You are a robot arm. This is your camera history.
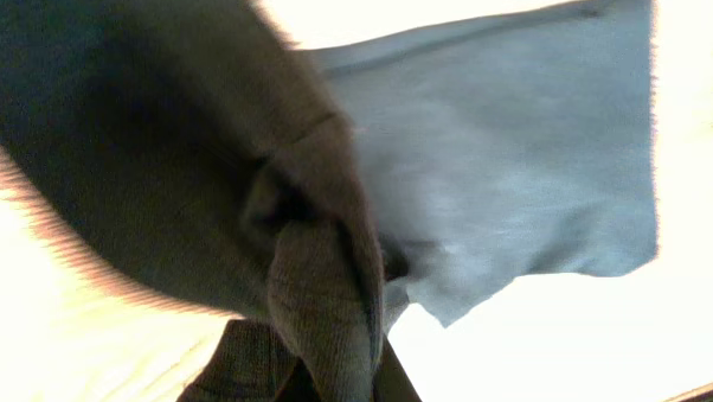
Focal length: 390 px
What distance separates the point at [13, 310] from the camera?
roughly 7.6 in

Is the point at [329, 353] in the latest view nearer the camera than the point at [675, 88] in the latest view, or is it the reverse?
the point at [329, 353] in the latest view

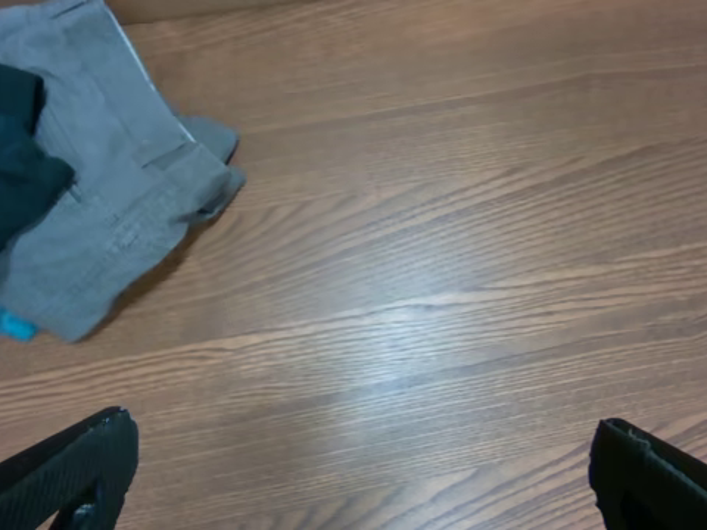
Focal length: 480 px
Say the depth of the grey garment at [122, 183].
roughly 15.7 in

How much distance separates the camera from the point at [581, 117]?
roughly 20.9 in

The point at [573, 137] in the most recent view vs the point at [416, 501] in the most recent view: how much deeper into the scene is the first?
roughly 4.1 in

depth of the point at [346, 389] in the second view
roughly 17.5 in

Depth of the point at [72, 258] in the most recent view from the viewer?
roughly 15.3 in

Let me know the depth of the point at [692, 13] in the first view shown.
roughly 7.7 in

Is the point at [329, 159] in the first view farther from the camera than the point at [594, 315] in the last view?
no

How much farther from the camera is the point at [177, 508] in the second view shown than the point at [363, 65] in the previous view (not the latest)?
9.5 in

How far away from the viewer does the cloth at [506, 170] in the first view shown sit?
roughly 7.7 in

